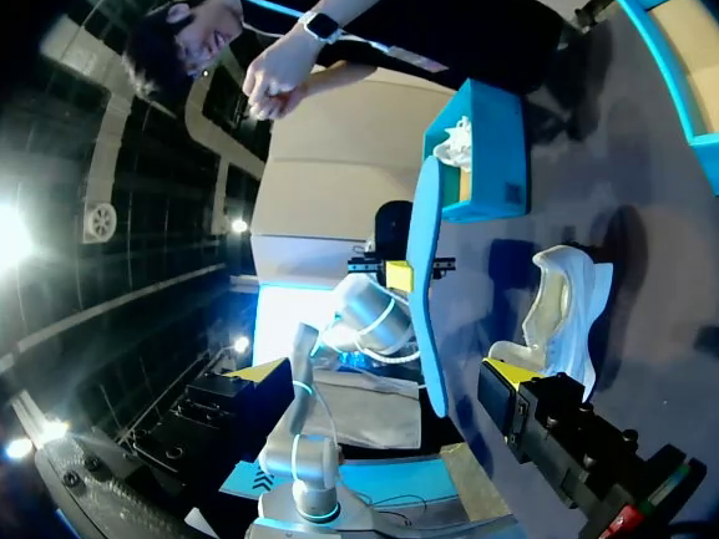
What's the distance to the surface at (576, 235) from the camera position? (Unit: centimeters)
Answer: 31.8 cm
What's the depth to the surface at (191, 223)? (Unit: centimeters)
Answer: 437.4 cm
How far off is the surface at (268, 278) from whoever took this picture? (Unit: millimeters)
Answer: 2206 mm
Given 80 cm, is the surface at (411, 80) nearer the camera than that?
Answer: no
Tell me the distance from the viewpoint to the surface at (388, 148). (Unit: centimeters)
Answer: 202.4 cm
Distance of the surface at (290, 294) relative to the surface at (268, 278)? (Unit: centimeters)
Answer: 29.5 cm
